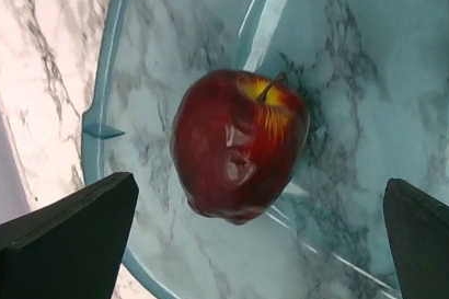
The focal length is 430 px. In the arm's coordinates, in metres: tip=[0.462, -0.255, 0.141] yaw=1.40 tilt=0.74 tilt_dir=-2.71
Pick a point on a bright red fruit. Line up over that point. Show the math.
Bright red fruit: at (240, 123)
Spot straight below the gripper: (356, 116)
Gap right in the image ≈ -0.040 m
Gap up in the image ≈ 0.007 m
Image right, in the arm's axes = (cos(yaw), sin(yaw)) = (cos(1.40), sin(1.40)) = (0.170, 0.985)
Image up, in the arm's axes = (-sin(yaw), cos(yaw)) = (-0.985, 0.170)
Move = gap right × image right + gap up × image up = -0.040 × (0.170, 0.985) + 0.007 × (-0.985, 0.170) = (-0.014, -0.038) m
Target = tip + move = (0.462, -0.255) + (-0.014, -0.038) = (0.448, -0.293) m
Distance to move = √((-0.014)² + (-0.038)²) = 0.040 m
Lined up already (within 0.02 m)? 0.040 ≥ 0.02, so no
